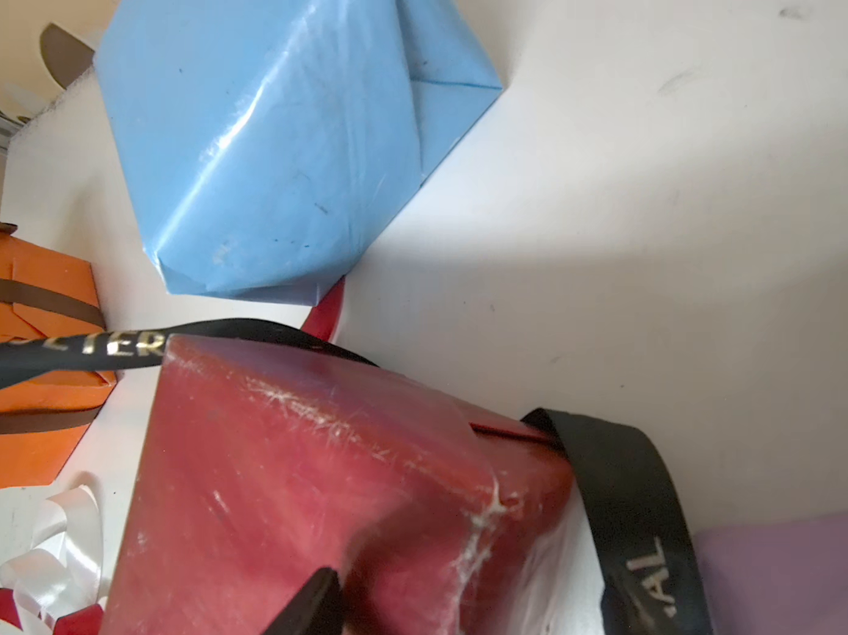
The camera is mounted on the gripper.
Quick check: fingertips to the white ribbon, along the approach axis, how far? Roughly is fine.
6 in.
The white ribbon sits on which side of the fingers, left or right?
Left.
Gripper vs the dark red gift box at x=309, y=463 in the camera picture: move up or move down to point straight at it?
Up.
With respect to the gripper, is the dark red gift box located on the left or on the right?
Left.
